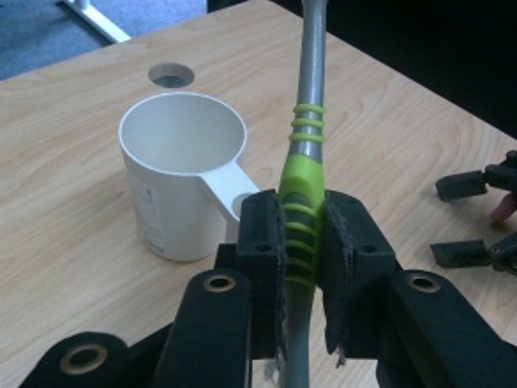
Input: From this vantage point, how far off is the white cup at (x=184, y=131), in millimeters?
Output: The depth is 265 millimeters.
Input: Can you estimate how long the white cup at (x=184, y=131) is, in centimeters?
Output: About 11.4 centimeters.
